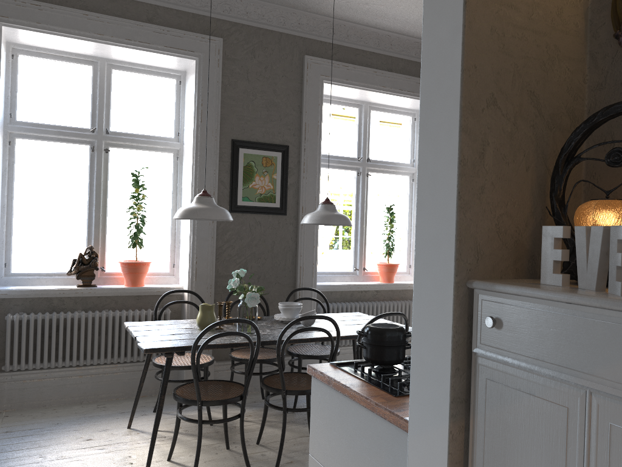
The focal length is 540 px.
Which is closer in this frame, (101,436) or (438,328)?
(438,328)

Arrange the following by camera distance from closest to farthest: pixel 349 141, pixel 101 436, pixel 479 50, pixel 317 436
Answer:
pixel 479 50 → pixel 317 436 → pixel 101 436 → pixel 349 141

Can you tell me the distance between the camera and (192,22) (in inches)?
172

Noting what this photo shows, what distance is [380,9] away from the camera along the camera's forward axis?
455 cm

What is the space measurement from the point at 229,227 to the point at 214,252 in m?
0.24

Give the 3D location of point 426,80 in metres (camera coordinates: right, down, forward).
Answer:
(0.25, -0.42, 1.48)

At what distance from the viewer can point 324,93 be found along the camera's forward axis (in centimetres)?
530

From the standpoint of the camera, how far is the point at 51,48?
13.8 feet

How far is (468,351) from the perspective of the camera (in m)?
1.37

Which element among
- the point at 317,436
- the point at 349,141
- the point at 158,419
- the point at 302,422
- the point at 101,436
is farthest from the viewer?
the point at 349,141

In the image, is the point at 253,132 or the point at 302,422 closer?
the point at 302,422

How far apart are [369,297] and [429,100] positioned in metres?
4.09

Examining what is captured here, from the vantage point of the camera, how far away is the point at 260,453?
3.39 metres

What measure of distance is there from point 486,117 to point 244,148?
3420 mm

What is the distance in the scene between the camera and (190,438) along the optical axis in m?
3.58

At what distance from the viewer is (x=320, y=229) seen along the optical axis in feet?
30.6

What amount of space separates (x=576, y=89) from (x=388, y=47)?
12.9ft

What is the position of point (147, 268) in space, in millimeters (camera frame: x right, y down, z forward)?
(-1532, 287, 4424)

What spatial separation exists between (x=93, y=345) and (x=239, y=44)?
108 inches

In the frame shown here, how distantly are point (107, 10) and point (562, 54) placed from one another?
12.1 ft

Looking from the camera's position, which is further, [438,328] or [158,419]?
[158,419]

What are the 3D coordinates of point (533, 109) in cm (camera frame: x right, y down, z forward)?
(54, -34, 146)

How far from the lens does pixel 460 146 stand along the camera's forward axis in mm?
1348
